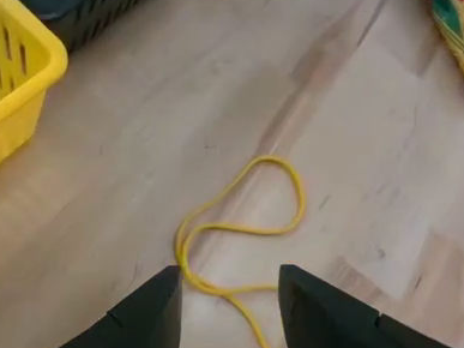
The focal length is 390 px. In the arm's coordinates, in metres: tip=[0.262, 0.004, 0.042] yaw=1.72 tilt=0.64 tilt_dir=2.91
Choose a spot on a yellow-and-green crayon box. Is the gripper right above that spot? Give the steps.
Yellow-and-green crayon box: at (462, 10)
Spot straight below the gripper: (188, 287)
Error right in the image: about 0.162 m
Error up in the image: about 0.163 m
Image right, in the arm's axes = (cos(yaw), sin(yaw)) = (cos(1.72), sin(1.72)) = (-0.149, 0.989)
Image up, in the arm's axes = (-sin(yaw), cos(yaw)) = (-0.989, -0.149)
Move = error right * image right + error up * image up = 0.162 * (-0.149, 0.989) + 0.163 * (-0.989, -0.149) = (-0.185, 0.136) m
Goal = tip + move = (0.262, 0.004) + (-0.185, 0.136) = (0.077, 0.140) m
Length of the move = sqrt((-0.185)^2 + 0.136^2) = 0.230 m
Lined up (within 0.02 m)? 0.230 >= 0.02, so no
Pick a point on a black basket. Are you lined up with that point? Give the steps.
Black basket: at (76, 13)
Spot straight below the gripper: (188, 287)
Error right in the image: about -0.051 m
Error up in the image: about 0.103 m
Image right, in the arm's axes = (cos(yaw), sin(yaw)) = (cos(1.72), sin(1.72)) = (-0.149, 0.989)
Image up, in the arm's axes = (-sin(yaw), cos(yaw)) = (-0.989, -0.149)
Move = error right * image right + error up * image up = -0.051 * (-0.149, 0.989) + 0.103 * (-0.989, -0.149) = (-0.094, -0.066) m
Goal = tip + move = (0.262, 0.004) + (-0.094, -0.066) = (0.168, -0.062) m
Length of the move = sqrt((-0.094)^2 + (-0.066)^2) = 0.115 m
Lined up (within 0.02 m)? 0.115 >= 0.02, so no
